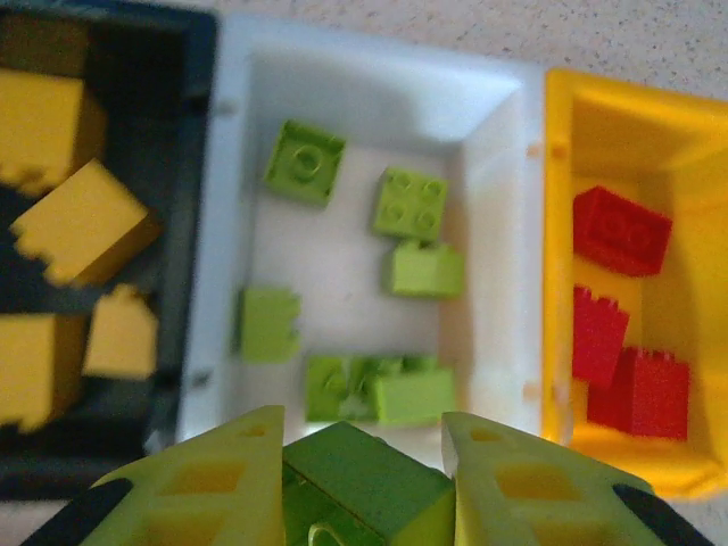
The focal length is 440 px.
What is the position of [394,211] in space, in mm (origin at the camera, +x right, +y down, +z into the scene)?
(14, -29, 212)

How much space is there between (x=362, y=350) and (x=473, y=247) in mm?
75

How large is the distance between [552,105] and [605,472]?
144 mm

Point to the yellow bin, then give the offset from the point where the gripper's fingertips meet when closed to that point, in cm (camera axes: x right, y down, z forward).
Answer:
(556,228), offset (7.0, -5.1, 6.9)

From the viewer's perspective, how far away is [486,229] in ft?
0.61

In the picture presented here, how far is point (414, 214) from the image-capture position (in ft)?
0.70

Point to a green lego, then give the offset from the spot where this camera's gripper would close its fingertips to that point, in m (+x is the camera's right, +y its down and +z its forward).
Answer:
(354, 464), offset (-0.003, 0.000, -0.014)

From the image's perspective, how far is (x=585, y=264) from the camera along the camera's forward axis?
24.8cm

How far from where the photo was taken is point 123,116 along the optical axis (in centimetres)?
21.1

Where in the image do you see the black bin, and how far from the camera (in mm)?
[195,81], 146 mm

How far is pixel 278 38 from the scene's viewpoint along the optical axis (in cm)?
15.2

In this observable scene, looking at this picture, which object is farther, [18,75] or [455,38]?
[455,38]

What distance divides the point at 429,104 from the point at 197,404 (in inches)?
5.72

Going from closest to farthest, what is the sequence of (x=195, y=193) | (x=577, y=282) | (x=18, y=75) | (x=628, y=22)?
(x=195, y=193) → (x=18, y=75) → (x=577, y=282) → (x=628, y=22)

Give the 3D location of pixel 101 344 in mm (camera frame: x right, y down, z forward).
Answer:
(-103, 28, 173)

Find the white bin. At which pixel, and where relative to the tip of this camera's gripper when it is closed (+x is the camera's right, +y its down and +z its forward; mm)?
[501,148], offset (55, -85, 87)

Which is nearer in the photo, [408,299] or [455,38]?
[408,299]

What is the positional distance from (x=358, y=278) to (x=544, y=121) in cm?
11.0

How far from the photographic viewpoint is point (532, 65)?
6.69 inches

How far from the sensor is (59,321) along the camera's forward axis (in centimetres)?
17.5

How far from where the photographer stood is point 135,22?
0.14 m
